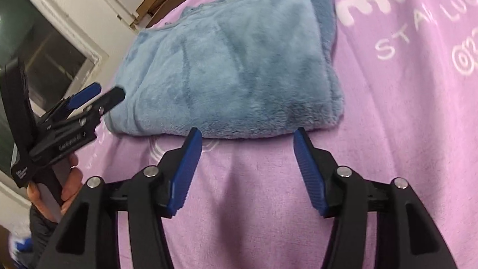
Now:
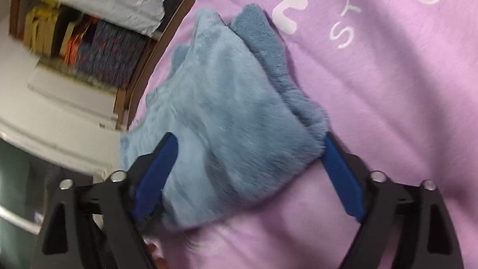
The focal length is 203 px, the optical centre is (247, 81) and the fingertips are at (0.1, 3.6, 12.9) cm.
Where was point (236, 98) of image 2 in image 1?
[291, 44]
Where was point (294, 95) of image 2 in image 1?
[330, 68]
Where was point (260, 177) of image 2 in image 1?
[277, 114]
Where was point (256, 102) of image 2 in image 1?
[307, 55]
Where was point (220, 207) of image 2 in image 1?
[219, 125]
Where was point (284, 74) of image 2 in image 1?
[328, 50]
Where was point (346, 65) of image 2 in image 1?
[376, 72]
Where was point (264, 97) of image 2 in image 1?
[315, 55]
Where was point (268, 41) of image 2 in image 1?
[328, 18]
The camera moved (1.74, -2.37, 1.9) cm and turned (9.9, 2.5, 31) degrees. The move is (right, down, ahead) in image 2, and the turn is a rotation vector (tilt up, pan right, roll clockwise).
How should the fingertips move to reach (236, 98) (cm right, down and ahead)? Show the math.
Same point in image 1: (291, 44)
Lens distortion: small
Without the rotation = (291, 44) rotated by (-9.9, -2.5, -31) degrees = (266, 64)
Shift in y = 64 - 98 = -34 px
Pixels from centre = 64 - 81 = -17 px
Depth = (focal length × move down - pixels from centre × move ahead) / shift = (203 × (-2.37) - (-17) × 1.9) / (-34) = (-481.11 - (-32.3)) / (-34) = -448.81 / (-34) = 13.2 cm
Right of the camera = (x - centre x) × depth / focal length = (236 - 247) × 13.2 / 203 = -0.7 cm
Down from the camera = (y - centre y) × depth / focal length = (98 - 81) × 13.2 / 203 = 1.1 cm
From the fingertips = (right, down, depth) - fingertips = (-0.7, 1.1, 13.2) - (0.1, 3.6, 12.9) = (-0.8, -2.5, 0.3) cm
Between the fingers? no
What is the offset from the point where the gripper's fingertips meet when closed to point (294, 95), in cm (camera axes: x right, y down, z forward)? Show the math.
Same point in image 1: (330, 68)
Lens distortion: too large to triangulate
Depth by eye ≈ 13.4 cm
Right of the camera = (x - centre x) × depth / focal length = (294 - 247) × 13.4 / 203 = 3.1 cm
Down from the camera = (y - centre y) × depth / focal length = (95 - 81) × 13.4 / 203 = 0.9 cm
From the fingertips = (right, down, depth) - fingertips = (3.1, 0.9, 13.4) - (0.1, 3.6, 12.9) = (3.0, -2.7, 0.5) cm
Between the fingers? no
